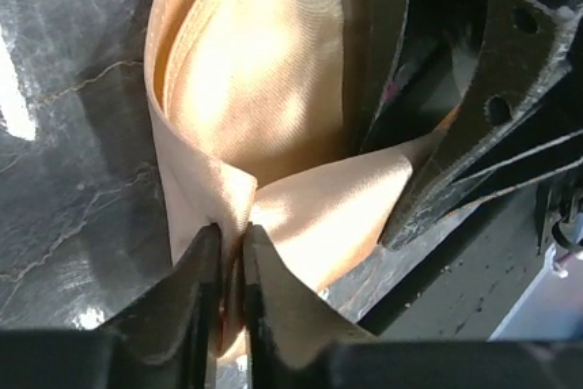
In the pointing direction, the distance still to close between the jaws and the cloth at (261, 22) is 2.5 inches.
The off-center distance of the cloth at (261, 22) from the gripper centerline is 0.4 inches right.
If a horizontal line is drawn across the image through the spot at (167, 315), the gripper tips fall above it.
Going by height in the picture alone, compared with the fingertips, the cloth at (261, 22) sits higher.
